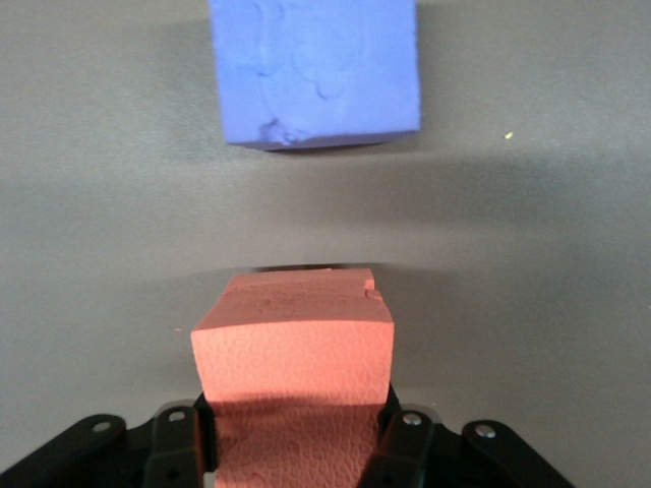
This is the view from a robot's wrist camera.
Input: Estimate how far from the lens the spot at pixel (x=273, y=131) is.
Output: ~4.8 in
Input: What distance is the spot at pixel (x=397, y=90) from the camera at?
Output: ~4.7 in
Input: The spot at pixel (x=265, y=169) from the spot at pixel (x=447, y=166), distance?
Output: ~3.3 in
